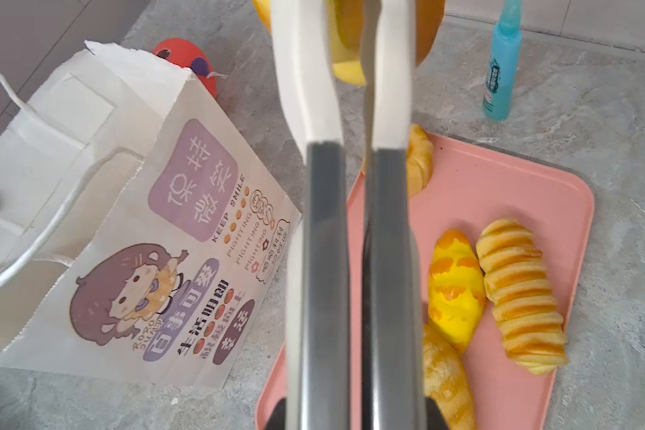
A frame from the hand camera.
Compare the true physical dimensions of the white paper bag @ (115,271) and the glossy yellow twisted bread @ (527,316). Which is smaller? glossy yellow twisted bread
Is the blue bottle @ (506,36) on the right-hand or left-hand side of the white paper bag @ (115,271) in this picture? right
On the screen, which way vertically is the white paper bag @ (115,271) from the blue bottle @ (506,36)? Up or down? down
To end up at the white paper bag @ (115,271), should the glossy yellow twisted bread @ (527,316) be nudged left or right? left
Picture-wise, does getting the blue bottle @ (506,36) to the glossy yellow twisted bread @ (527,316) require moving it down or up? down
If the blue bottle @ (506,36) is the reference, is the white paper bag @ (115,271) closer to the camera or farther away? closer
